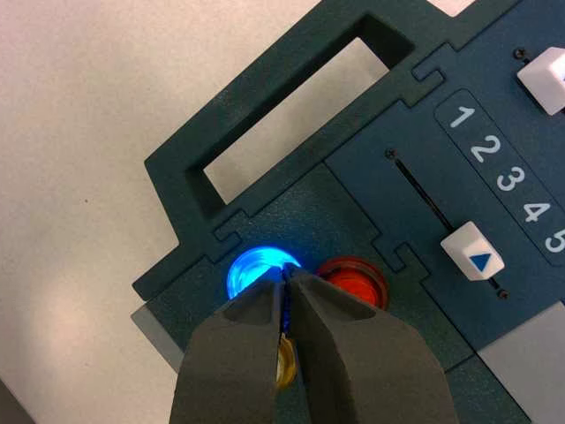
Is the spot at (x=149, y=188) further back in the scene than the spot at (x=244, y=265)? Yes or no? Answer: yes
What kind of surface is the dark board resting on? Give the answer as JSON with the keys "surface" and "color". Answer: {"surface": "smooth flat surface", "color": "beige"}
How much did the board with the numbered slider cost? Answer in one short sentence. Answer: I can't tell its price from the photo.
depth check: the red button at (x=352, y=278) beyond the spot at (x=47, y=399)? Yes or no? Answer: no
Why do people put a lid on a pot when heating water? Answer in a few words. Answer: To make it boil faster
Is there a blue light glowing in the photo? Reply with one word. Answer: Yes
